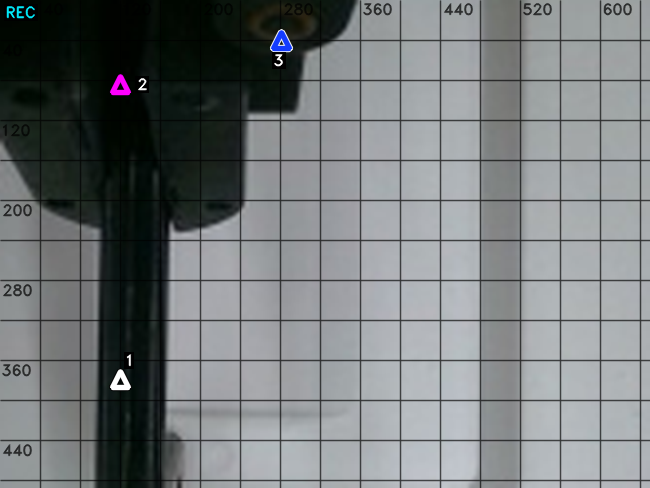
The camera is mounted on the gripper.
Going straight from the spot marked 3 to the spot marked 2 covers 0.9 inches.
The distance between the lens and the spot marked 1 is 3.5 inches.
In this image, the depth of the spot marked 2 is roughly 3.5 inches.
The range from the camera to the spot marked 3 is 2.9 inches.
